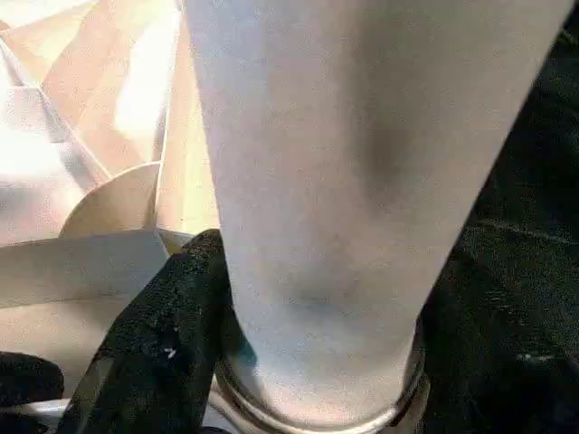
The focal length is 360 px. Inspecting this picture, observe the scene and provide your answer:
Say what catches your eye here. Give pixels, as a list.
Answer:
- tube (335,181)

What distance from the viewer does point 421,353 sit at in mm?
86
